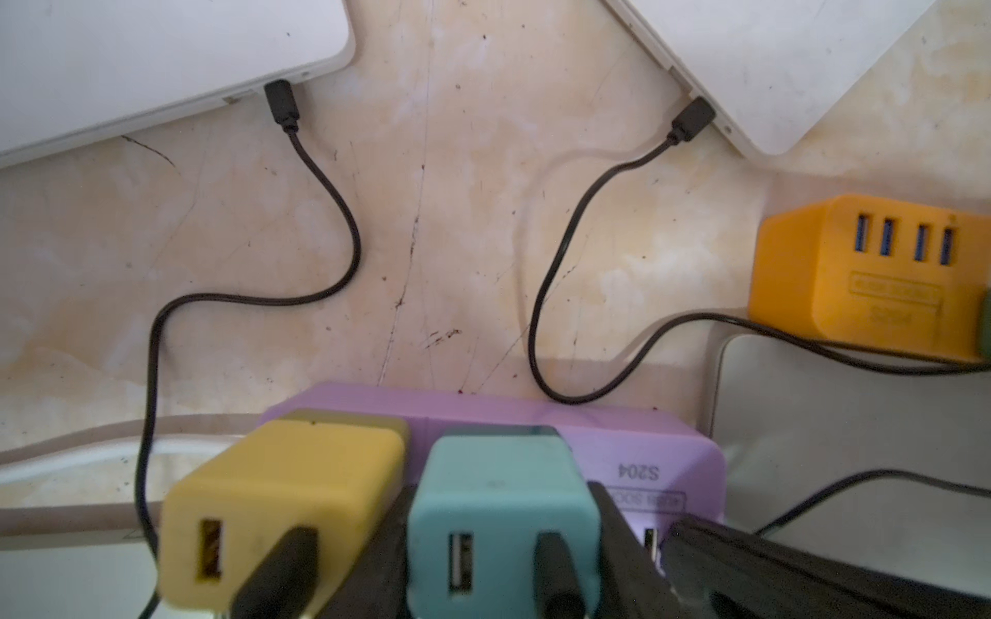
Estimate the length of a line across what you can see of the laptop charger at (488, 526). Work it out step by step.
Real span ~ 4.2 cm
Endpoints: (406, 526), (600, 526)
Span in pixels = 600 - 406 = 194 px
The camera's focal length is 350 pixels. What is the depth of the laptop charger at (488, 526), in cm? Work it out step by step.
Depth = focal length * real span / span in pixels = 350 * 4.2 / 194 = 7.6 cm
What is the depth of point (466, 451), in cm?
9.7
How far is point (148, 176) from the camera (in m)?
0.14
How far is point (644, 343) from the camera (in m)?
0.15
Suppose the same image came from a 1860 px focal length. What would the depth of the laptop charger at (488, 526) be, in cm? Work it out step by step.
Depth = focal length * real span / span in pixels = 1860 * 4.2 / 194 = 40.3 cm
